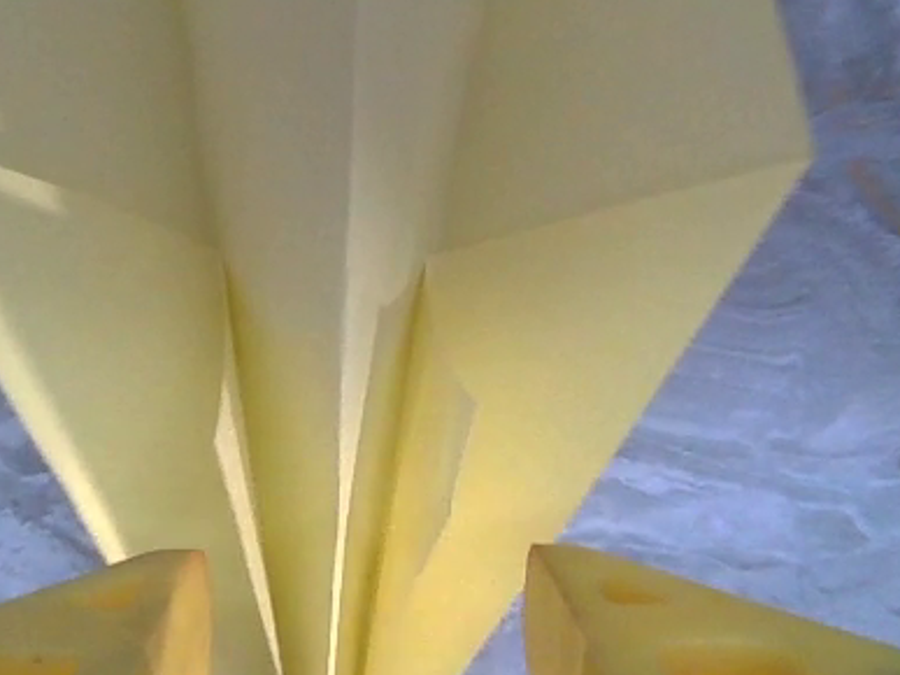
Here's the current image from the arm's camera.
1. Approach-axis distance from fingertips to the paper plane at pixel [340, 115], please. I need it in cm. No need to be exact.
3
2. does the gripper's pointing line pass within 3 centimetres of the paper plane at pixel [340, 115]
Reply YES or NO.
NO.
